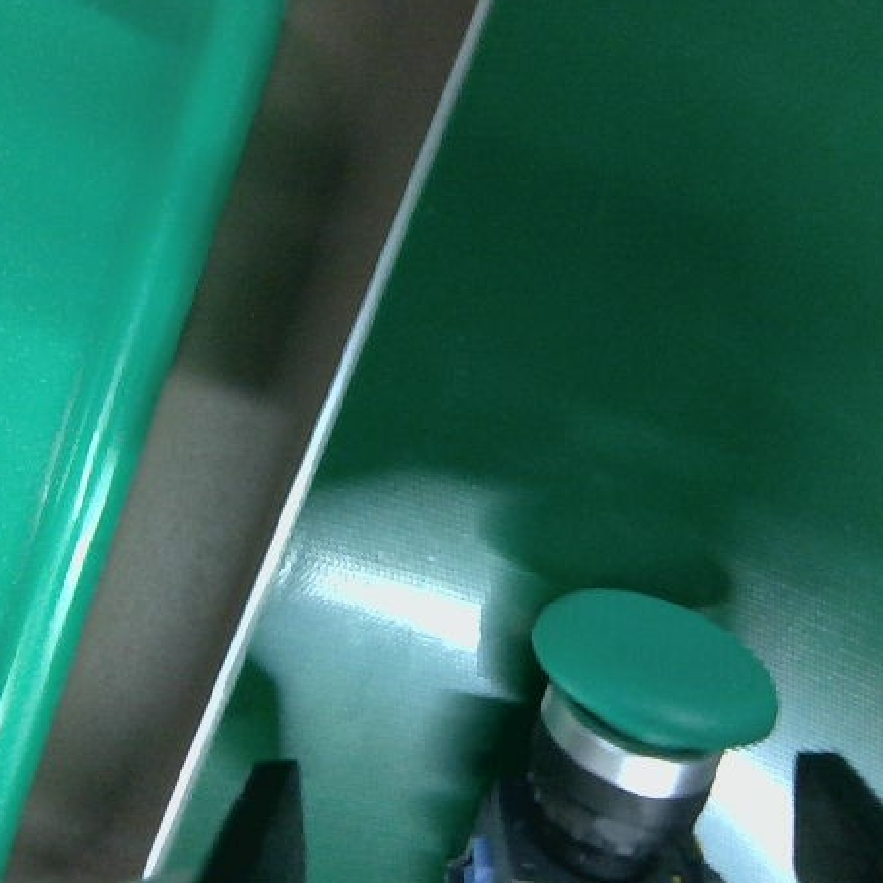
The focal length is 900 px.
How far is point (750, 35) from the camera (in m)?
0.129
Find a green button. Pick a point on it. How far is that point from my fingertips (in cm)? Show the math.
Where the fingertips would meet: at (541, 785), depth ≈ 16.0 cm
Green button: at (672, 682), depth ≈ 13.2 cm
Ahead = object depth - fingertip depth = 13.2 - 16.0 = -2.8 cm
Right of the fingertips ≈ 1.7 cm
Down from the fingertips ≈ -2.5 cm
Straight-line distance = √(ahead² + right² + down²) = √((-2.8)² + 1.7² + (-2.5)²) = 4.1 cm
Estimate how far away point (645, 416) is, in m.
0.143
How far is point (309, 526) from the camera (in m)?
0.143
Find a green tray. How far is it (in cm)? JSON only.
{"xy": [47, 144], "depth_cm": 18.7}
